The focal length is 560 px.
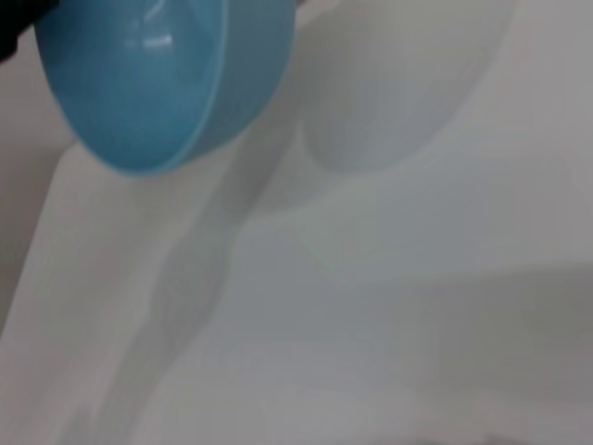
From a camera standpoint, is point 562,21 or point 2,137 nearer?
point 562,21

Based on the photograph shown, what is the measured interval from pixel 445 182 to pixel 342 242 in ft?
0.250

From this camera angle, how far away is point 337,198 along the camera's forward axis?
374 mm

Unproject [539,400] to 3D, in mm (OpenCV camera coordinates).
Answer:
(102, 76, 244)

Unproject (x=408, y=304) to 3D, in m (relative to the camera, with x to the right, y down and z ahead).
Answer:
(0.058, 0.044, 0.309)

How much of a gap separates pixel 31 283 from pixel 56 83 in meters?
0.439

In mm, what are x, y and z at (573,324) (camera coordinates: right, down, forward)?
(117, 43, 245)

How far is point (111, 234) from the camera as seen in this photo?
0.594m

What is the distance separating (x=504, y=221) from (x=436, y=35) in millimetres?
140

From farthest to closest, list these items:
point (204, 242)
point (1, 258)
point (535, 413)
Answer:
point (1, 258), point (204, 242), point (535, 413)

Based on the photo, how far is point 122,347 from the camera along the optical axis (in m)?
0.498

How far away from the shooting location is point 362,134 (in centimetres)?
37.7

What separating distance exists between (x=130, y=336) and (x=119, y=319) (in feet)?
0.100

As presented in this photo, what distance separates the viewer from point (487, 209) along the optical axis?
29.4 cm

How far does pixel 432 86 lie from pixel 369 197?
78mm

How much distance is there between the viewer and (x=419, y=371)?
0.288 metres

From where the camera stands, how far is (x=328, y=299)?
13.73 inches

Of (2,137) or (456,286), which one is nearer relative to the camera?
(456,286)

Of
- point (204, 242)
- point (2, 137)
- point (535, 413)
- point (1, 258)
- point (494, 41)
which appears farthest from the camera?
point (1, 258)

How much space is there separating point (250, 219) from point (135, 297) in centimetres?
15.5

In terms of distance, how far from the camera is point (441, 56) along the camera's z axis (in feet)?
1.151

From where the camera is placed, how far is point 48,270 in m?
0.686
